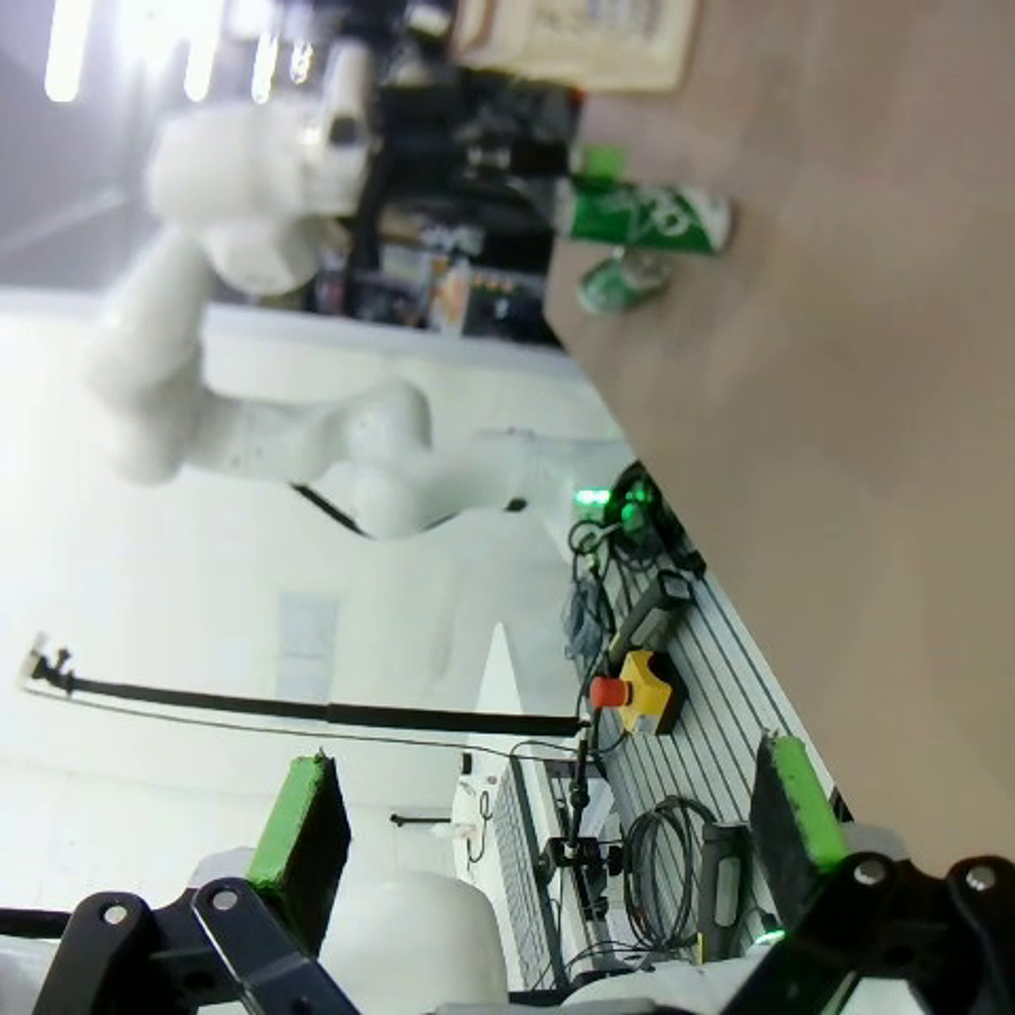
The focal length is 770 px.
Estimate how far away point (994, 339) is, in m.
0.30
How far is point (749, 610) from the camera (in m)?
0.50
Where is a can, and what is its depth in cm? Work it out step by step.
Pixel: (626, 280)
Edge pixels: (610, 257), (634, 306)
Apparent size = sqrt((634 - 610)^2 + (306 - 257)^2) = 55 px
Physical size: about 5.4 cm
Depth = focal length * physical size / apparent size = 770 * 5.4 / 55 = 75.6 cm
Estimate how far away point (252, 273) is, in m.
0.56
